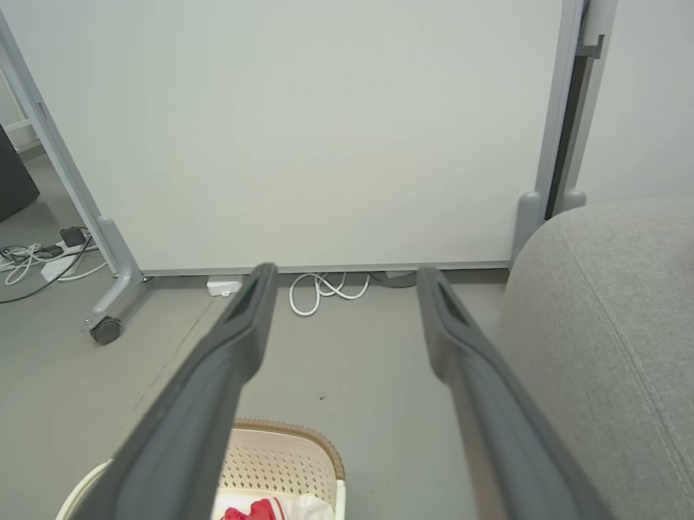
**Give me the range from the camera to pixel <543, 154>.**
0.629 m

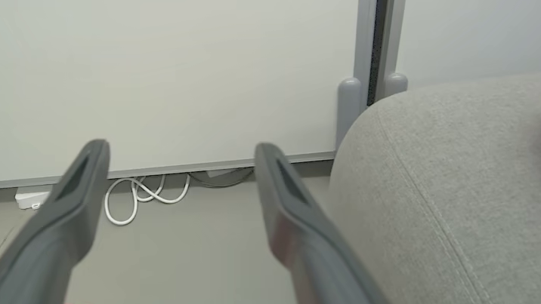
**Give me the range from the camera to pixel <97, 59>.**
0.624 m

